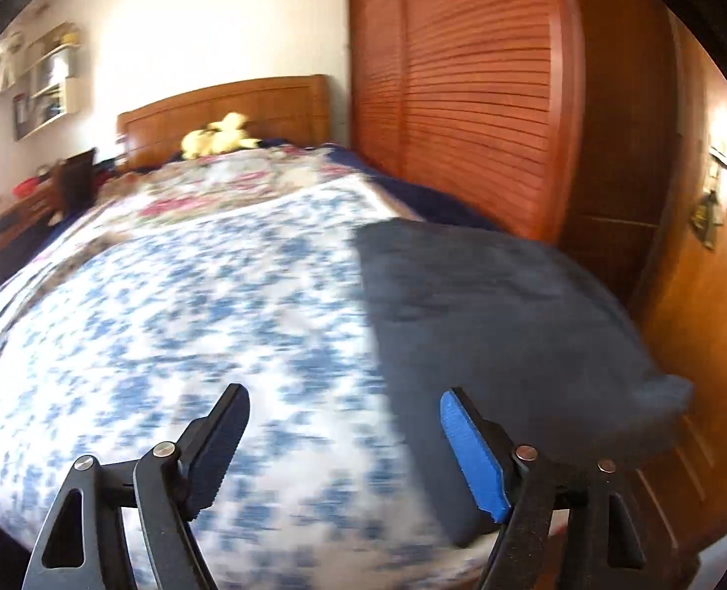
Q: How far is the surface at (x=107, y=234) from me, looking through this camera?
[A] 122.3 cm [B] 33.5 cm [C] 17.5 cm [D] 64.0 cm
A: D
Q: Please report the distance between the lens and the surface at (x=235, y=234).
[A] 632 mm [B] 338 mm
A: A
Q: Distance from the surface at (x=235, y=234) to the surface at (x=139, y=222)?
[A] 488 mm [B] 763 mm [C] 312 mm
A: A
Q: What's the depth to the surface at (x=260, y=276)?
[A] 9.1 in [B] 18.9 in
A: B
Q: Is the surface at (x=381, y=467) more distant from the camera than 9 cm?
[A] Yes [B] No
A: A
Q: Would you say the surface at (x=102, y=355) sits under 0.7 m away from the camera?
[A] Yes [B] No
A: A
